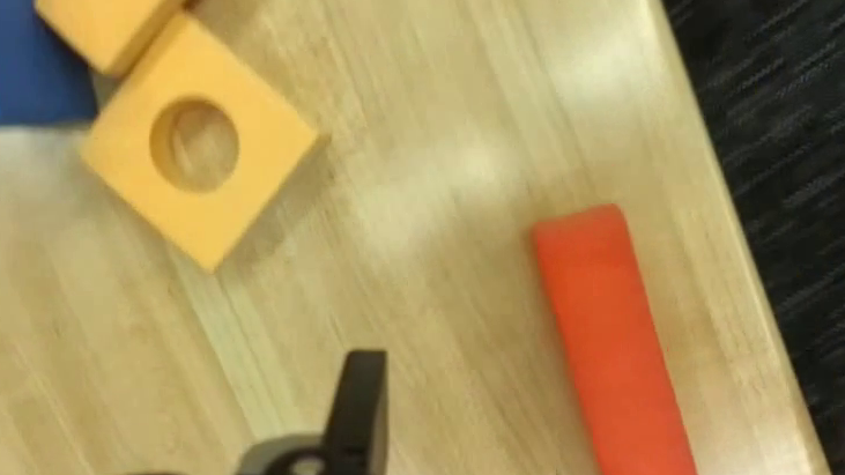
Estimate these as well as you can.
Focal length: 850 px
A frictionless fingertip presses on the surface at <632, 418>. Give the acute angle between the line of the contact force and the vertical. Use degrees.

1

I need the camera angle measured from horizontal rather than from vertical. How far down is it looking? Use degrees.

81

